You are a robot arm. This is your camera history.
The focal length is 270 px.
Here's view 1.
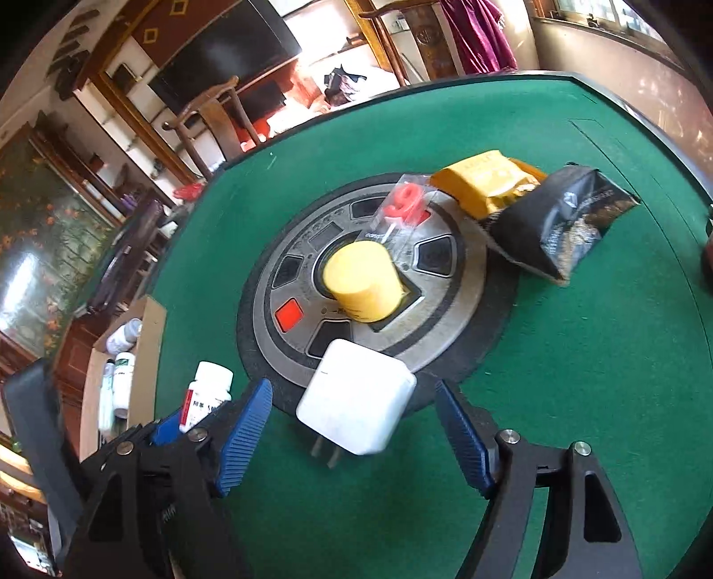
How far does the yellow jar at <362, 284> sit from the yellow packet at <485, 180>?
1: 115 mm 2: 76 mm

1

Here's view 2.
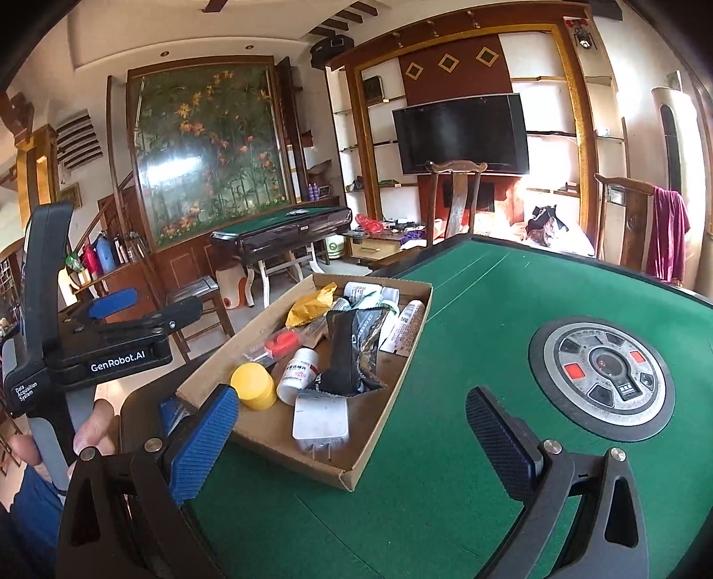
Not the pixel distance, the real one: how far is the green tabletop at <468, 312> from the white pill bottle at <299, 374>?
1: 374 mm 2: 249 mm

2

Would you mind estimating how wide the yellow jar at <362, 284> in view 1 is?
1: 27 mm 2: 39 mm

2

